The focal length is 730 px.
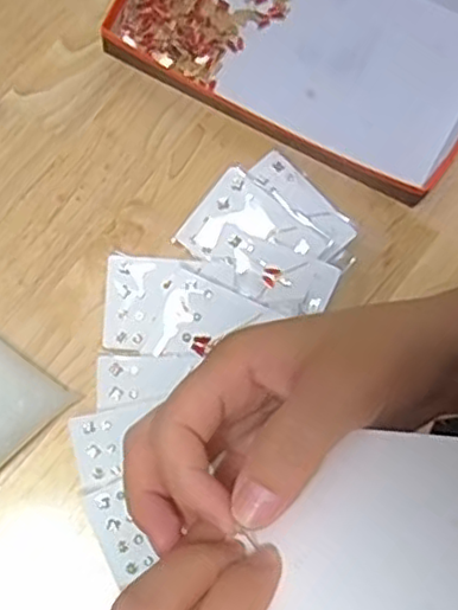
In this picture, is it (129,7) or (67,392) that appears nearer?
(67,392)

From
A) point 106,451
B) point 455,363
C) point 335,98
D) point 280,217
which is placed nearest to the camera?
point 455,363

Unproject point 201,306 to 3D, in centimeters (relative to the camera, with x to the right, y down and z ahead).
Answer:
(-2.4, 0.2, 59.4)

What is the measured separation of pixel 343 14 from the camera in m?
0.739

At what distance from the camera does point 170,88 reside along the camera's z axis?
0.703 metres

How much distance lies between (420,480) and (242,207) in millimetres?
445

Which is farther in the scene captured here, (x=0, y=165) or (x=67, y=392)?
(x=0, y=165)

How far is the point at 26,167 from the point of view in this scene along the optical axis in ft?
2.183

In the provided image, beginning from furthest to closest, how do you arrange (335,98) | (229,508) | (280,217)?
(335,98) > (280,217) > (229,508)

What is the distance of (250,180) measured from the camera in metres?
0.649

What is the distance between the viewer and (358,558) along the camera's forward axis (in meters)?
0.211

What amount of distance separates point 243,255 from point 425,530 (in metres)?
0.435

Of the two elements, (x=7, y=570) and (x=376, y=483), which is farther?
(x=7, y=570)

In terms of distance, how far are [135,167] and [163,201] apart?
41 millimetres

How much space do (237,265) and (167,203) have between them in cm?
9.7

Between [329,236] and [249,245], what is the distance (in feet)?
0.239

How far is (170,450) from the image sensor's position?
0.233 m

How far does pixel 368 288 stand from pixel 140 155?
0.240m

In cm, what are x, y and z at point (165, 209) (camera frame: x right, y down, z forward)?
(-5.9, -8.6, 67.0)

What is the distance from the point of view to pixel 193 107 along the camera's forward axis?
700mm

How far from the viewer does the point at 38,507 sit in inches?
22.88

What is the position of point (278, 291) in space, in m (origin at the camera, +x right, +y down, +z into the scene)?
(0.041, -0.010, 0.632)

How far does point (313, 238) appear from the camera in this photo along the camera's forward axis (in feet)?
2.111
